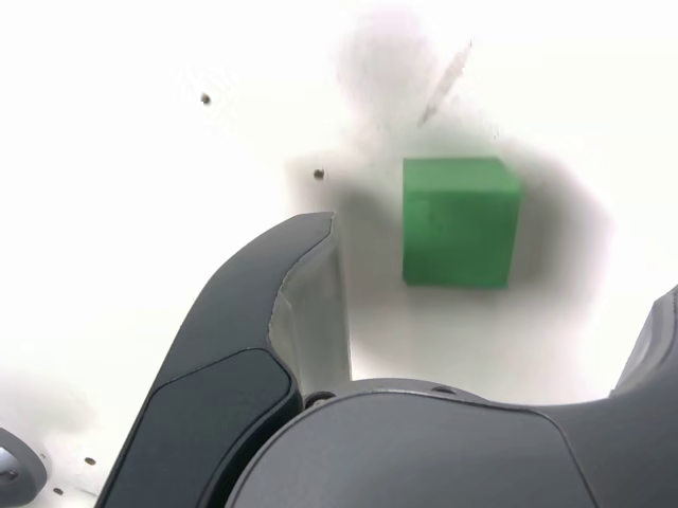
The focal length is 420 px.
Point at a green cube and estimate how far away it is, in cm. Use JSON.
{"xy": [460, 201], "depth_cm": 14.2}
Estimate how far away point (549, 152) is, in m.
0.168
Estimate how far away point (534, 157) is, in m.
0.170
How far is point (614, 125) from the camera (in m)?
0.160
